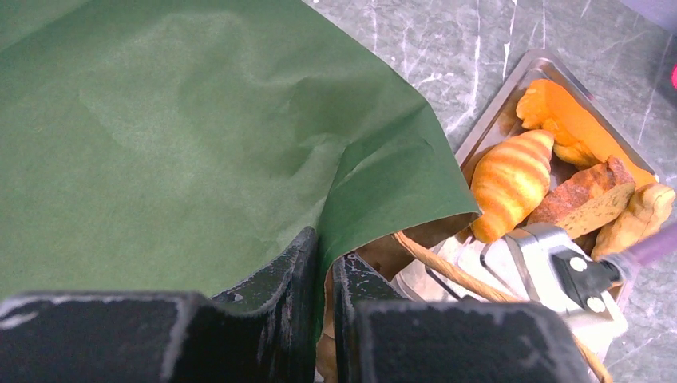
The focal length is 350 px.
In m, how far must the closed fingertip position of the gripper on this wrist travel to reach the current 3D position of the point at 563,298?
0.12

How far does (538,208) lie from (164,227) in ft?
1.08

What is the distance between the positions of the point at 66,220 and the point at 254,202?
0.13 meters

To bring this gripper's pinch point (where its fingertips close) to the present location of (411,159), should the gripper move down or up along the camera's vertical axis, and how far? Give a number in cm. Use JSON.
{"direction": "up", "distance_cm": 3.2}

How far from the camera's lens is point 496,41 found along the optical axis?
39.5 cm

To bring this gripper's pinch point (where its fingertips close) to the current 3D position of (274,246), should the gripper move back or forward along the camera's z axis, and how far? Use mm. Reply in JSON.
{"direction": "forward", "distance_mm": 114}

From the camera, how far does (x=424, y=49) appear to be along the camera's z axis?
14.25 inches

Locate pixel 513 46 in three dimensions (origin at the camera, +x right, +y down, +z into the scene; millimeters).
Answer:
(208, -173, 402)

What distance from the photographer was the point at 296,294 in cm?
7.8

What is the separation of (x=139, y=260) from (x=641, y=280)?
20.79 inches

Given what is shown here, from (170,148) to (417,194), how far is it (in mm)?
208

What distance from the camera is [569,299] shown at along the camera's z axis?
15.7cm

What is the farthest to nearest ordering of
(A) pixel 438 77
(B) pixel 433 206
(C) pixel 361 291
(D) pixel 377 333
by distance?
1. (A) pixel 438 77
2. (B) pixel 433 206
3. (C) pixel 361 291
4. (D) pixel 377 333

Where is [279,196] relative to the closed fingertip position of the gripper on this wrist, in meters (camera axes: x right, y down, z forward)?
(-0.039, -0.015, 0.123)

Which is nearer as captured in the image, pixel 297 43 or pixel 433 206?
pixel 433 206

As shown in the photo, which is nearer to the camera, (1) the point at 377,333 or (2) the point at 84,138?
(1) the point at 377,333

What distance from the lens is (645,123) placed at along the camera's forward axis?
1.481ft

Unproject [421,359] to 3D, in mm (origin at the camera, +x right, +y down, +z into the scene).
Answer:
(8, 15, 31)

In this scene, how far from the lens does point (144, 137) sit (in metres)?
0.26

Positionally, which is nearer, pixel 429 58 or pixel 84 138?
pixel 84 138

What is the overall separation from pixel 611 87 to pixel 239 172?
0.48 meters

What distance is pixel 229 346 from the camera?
3.9cm

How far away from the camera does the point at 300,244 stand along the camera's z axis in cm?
11.7

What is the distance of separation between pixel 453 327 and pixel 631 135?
55.4cm

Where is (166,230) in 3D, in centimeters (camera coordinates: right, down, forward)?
(-12.5, 2.7, 25.1)

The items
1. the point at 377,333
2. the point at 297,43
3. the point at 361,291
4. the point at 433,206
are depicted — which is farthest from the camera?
the point at 297,43

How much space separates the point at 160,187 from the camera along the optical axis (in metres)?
0.26
